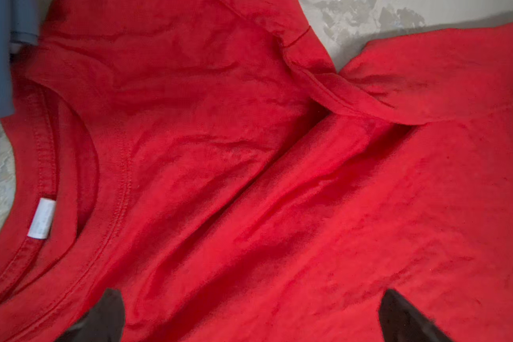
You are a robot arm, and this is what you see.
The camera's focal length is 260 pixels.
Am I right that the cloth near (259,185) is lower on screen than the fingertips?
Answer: No
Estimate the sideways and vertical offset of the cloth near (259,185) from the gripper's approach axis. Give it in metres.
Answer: Right by 0.009 m; down by 0.033 m
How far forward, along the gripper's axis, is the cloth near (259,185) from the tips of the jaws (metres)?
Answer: Approximately 0.118 m
